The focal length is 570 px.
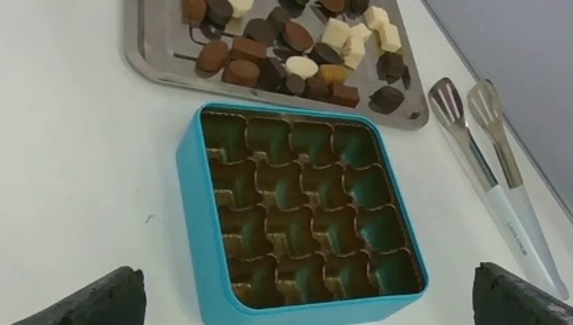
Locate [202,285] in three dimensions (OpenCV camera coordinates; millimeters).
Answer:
(-64, 94, 430)

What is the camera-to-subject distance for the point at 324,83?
0.61 metres

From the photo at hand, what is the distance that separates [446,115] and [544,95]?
0.20m

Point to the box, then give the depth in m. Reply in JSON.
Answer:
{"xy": [300, 312], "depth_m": 0.409}

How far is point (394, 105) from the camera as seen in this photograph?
649mm

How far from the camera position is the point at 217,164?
0.46 metres

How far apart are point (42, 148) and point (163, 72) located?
0.13m

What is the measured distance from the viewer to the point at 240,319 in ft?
1.29

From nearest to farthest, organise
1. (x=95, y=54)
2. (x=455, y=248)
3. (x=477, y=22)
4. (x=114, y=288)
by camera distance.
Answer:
(x=114, y=288) < (x=95, y=54) < (x=455, y=248) < (x=477, y=22)

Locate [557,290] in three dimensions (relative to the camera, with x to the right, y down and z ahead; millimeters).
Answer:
(295, 138, 591)

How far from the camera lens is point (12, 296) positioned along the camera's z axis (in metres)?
0.38

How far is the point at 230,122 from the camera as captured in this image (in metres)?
0.48

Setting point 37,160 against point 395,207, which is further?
point 395,207

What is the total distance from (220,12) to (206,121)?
0.559ft

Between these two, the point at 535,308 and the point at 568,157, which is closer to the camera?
the point at 535,308

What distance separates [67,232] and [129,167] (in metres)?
0.08

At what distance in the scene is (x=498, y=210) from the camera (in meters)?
0.64

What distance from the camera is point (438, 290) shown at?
54.3 cm
